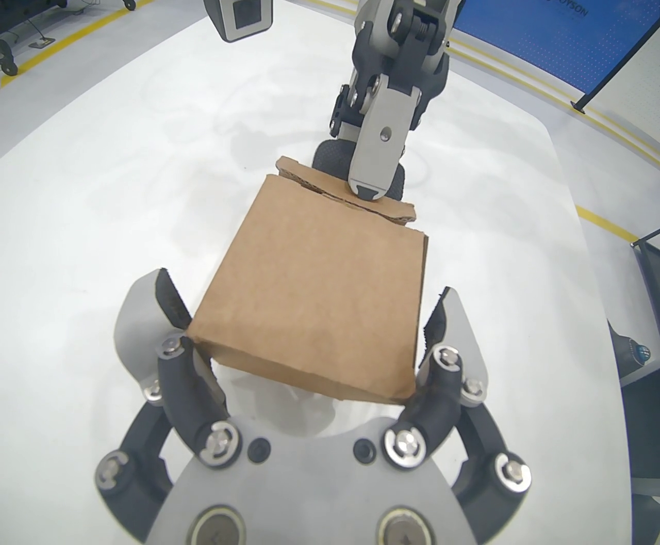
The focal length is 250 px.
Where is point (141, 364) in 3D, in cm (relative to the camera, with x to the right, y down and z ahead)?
(-5.4, 2.7, 7.4)

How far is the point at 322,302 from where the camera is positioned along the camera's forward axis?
0.099 metres

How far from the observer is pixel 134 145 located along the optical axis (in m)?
0.202

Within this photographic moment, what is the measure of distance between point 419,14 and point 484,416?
152 mm

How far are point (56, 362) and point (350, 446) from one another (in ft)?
0.547

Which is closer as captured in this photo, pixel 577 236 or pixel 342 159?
pixel 342 159

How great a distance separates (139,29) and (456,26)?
251.6 cm

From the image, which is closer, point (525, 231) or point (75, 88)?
point (525, 231)

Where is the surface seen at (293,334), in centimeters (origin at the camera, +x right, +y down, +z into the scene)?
(-0.8, 2.1, 9.0)

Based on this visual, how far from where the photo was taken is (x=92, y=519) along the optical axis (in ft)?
0.330

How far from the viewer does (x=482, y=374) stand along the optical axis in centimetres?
8.1

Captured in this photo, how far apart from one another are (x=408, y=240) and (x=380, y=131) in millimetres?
52

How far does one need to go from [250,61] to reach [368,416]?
40.2cm

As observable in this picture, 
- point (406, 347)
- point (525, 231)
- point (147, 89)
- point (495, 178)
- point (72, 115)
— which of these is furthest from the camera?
point (495, 178)

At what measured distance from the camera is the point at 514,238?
0.856 ft

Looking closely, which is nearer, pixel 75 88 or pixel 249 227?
pixel 249 227

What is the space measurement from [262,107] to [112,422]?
0.298 m

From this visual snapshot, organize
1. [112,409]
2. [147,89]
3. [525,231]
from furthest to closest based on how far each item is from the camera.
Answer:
[525,231] > [147,89] > [112,409]

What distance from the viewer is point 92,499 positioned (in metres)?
0.104

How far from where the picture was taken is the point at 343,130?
0.147 m

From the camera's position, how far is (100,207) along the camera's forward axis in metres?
0.171

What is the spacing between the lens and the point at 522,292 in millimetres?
228

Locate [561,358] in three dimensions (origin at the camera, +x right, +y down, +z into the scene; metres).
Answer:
(0.219, 0.073, 0.205)
